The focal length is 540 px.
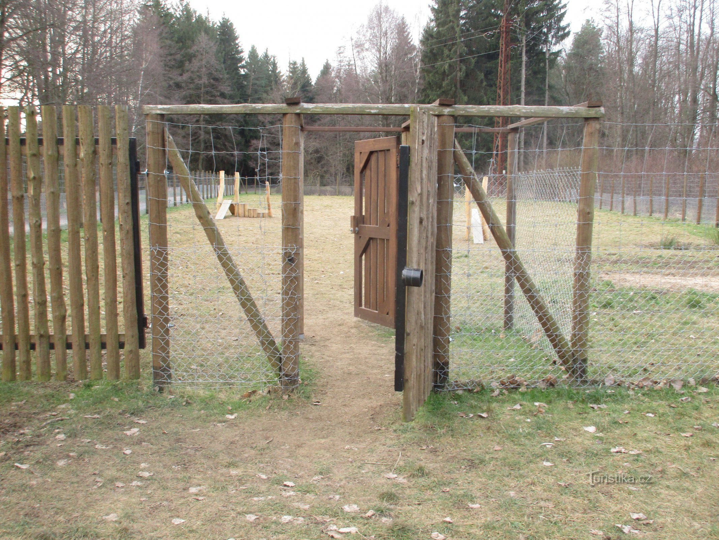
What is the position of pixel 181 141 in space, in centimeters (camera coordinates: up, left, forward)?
(819, 1136, 3472)

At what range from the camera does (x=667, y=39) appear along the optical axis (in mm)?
28516

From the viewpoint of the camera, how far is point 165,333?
470 centimetres

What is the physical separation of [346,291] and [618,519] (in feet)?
21.1

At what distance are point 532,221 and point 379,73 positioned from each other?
114 ft

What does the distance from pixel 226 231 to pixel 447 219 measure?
12146 mm

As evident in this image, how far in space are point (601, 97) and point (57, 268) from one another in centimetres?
3920

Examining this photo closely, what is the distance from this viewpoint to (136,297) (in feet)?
15.4

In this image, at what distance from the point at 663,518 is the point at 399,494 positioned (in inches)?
56.4

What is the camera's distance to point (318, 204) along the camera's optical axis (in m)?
28.6

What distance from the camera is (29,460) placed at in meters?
3.51

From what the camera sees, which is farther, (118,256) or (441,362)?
(118,256)

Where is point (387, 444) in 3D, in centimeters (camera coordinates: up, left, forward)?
(-123, -20, 385)

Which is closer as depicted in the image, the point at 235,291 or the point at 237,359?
the point at 235,291

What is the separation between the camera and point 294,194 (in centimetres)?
455

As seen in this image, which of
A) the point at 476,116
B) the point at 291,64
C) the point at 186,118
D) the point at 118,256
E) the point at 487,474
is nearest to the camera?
the point at 487,474

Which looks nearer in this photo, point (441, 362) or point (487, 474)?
point (487, 474)

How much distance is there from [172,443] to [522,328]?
4.15 m

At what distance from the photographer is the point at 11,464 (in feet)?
11.3

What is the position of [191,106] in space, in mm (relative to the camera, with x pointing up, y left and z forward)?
(1347, 1387, 4492)

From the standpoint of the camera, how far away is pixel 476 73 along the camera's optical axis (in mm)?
38531

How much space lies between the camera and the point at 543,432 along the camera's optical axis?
3.97 meters

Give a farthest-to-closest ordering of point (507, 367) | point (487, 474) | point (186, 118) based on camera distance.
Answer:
1. point (186, 118)
2. point (507, 367)
3. point (487, 474)
